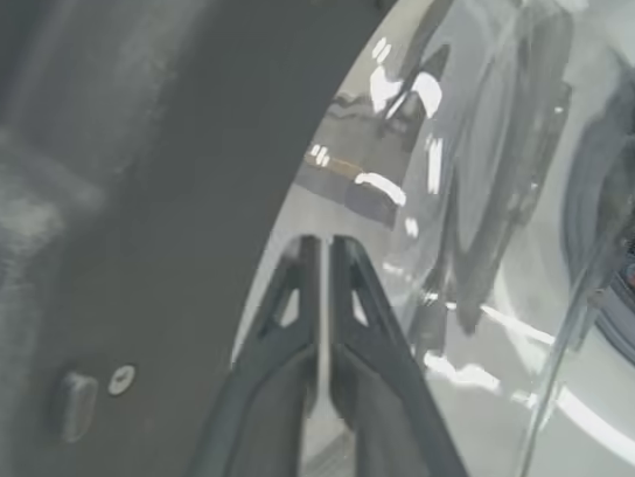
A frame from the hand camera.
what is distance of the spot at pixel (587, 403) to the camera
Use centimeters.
It's 56.1 centimeters away.
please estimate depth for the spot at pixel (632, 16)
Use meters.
The spot at pixel (632, 16) sits about 0.411 meters away.
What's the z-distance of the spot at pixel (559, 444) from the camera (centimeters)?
Roughly 57.6 centimeters.
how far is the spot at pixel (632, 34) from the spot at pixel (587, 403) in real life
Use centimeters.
About 35.0 centimeters, straight-line.
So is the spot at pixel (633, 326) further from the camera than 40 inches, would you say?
no
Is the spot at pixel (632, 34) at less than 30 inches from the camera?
yes
